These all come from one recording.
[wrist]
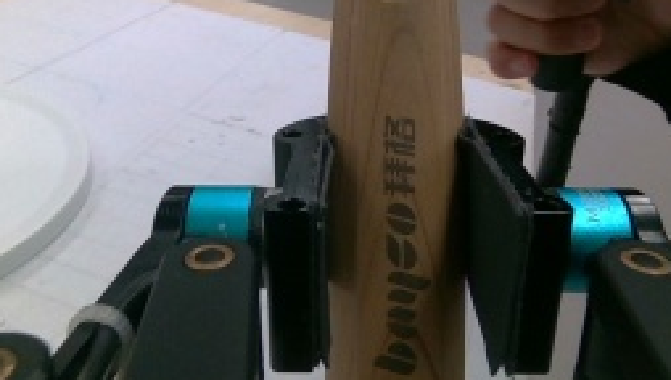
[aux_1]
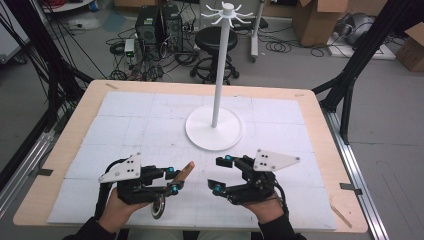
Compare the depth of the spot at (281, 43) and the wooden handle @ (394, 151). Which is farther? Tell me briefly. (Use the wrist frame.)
The spot at (281, 43) is more distant.
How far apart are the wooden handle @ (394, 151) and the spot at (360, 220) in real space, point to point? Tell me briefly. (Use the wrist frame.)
Best guess: 1.1 centimetres.
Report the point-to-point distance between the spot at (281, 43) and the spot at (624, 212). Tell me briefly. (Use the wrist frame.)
Close to 48.4 centimetres.
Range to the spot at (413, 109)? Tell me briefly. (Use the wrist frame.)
Depth: 8.0 centimetres.
